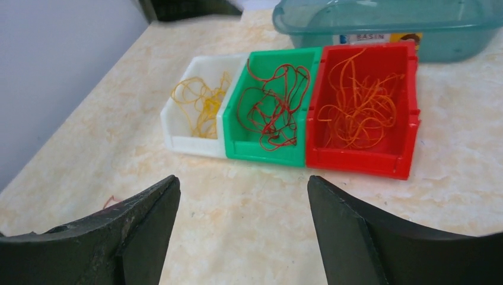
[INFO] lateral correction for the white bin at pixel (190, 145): Left.
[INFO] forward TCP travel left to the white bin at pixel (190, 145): 18.8 cm.
